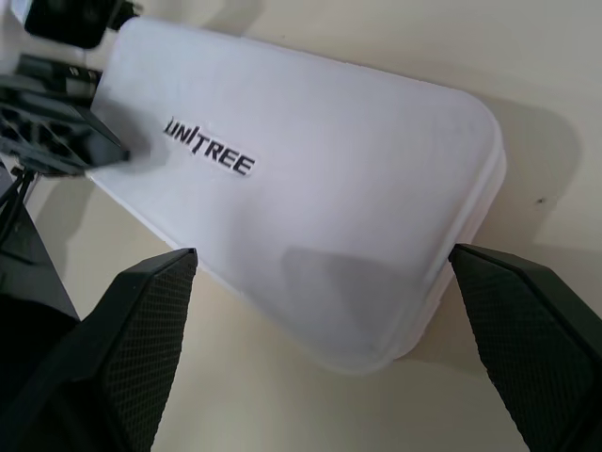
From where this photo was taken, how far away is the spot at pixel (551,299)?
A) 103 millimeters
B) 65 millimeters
B
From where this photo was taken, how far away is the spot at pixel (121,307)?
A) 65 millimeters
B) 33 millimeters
A
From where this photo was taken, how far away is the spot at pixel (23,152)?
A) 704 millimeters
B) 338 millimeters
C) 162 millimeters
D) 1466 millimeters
C
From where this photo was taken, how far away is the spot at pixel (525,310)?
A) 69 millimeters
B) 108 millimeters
A
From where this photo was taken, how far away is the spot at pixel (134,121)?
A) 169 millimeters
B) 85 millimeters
A
